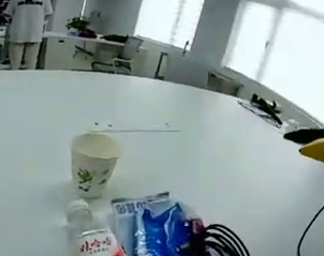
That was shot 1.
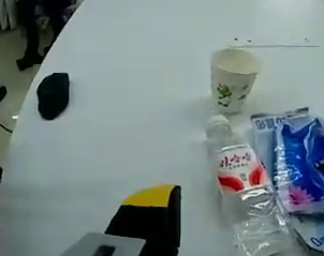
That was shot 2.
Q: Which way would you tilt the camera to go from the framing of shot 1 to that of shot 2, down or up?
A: down
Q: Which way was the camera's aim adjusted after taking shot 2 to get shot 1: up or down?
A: up
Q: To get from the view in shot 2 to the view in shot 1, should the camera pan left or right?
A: right
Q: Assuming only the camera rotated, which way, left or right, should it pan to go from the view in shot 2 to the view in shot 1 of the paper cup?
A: right
